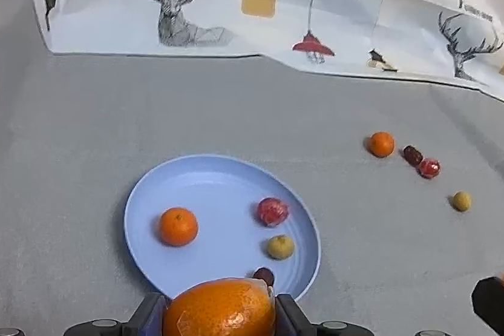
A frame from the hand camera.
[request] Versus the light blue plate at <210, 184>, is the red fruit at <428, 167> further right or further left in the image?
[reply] right
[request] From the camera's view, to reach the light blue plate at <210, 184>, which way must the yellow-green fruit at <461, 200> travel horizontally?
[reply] left
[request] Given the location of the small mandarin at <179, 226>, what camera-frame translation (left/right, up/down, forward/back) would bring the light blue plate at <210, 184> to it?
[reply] left 0.028 meters, then down 0.041 meters, then back 0.071 meters
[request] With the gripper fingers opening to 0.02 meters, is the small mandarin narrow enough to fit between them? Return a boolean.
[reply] false
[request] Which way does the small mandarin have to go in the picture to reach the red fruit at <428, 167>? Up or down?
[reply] up
